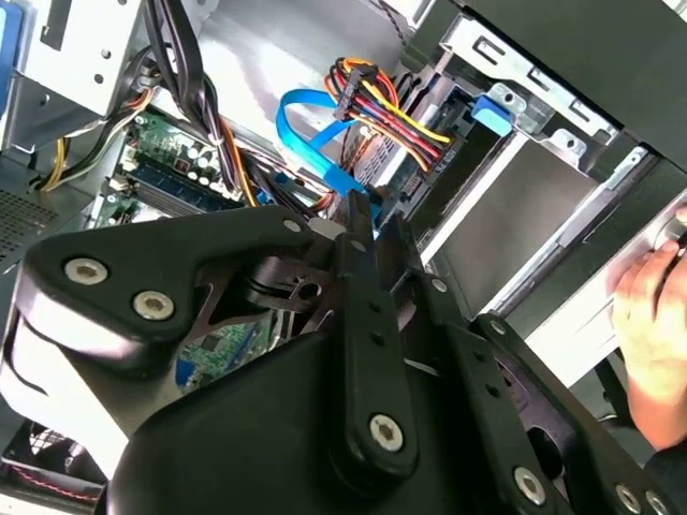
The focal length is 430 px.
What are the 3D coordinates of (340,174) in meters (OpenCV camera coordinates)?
(-0.001, -0.031, 0.168)

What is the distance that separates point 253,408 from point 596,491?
0.068 m

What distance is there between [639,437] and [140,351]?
87.9 cm

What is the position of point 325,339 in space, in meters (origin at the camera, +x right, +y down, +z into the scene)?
(-0.004, 0.018, 0.091)

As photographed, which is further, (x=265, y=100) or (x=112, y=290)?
(x=265, y=100)

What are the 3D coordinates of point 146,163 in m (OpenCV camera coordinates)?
(-0.149, -0.069, 0.322)

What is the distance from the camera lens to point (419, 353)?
0.111 meters

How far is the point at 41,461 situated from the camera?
0.307m

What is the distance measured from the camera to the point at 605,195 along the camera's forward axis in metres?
0.182

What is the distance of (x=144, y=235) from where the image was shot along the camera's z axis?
0.280ft

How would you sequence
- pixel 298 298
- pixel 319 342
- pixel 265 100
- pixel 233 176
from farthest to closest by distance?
pixel 265 100 > pixel 233 176 > pixel 298 298 > pixel 319 342

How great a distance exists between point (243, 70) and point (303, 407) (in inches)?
11.59

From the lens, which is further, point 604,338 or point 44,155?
point 604,338

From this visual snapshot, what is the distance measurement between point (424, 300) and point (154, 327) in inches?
2.89

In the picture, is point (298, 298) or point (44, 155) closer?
point (298, 298)

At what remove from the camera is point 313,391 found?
7.8 cm

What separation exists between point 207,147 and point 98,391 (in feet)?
0.923

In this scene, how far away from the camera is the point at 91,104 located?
0.540 feet

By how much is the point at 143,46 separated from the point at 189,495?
23.7 centimetres

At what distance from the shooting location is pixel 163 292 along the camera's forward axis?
75mm

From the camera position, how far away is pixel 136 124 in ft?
1.026

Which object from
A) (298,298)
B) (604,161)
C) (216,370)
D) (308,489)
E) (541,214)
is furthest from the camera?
(216,370)

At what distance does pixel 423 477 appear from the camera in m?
0.071
